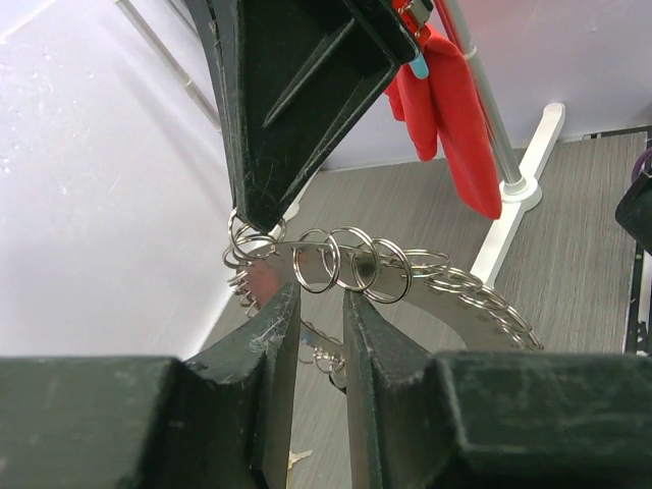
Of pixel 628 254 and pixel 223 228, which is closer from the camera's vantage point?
pixel 628 254

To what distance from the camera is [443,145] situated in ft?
1.502

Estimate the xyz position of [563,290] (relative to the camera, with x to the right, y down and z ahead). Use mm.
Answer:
(293, 55, 487)

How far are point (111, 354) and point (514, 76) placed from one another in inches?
33.48

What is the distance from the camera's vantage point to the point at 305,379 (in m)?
0.627

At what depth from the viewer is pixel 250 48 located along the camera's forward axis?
0.128m

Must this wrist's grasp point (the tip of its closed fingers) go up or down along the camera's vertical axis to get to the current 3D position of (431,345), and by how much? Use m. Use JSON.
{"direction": "down", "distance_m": 0.118}

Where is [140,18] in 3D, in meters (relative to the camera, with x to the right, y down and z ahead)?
(-0.302, -0.369, 0.640)

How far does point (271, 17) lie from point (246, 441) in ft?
0.412

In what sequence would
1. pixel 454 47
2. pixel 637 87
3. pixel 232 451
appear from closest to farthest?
1. pixel 232 451
2. pixel 454 47
3. pixel 637 87

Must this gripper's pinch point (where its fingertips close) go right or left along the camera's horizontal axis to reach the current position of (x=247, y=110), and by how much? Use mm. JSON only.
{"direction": "left", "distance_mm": 24}

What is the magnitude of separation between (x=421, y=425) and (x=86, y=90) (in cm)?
82.2

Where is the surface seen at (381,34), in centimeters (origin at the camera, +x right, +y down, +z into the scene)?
(1.9, -7.4, 13.9)

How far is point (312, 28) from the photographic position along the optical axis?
138mm

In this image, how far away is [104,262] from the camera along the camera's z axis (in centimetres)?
71.6

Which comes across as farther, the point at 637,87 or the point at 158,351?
the point at 158,351

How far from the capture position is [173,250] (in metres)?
0.811

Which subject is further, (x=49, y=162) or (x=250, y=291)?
(x=49, y=162)

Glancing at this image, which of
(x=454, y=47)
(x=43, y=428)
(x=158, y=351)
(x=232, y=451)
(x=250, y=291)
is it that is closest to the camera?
(x=43, y=428)

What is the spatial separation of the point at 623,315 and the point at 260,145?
47.4cm

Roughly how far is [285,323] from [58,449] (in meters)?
0.075

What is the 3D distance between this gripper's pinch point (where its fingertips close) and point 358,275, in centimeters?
1.7

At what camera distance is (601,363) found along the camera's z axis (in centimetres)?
3.5

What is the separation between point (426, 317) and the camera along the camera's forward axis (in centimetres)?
57.5

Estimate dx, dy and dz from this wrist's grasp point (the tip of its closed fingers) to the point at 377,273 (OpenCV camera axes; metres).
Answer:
(0.022, -0.006, 0.005)

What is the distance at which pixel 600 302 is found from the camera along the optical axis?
457 mm

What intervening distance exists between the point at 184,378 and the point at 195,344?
2.865 ft
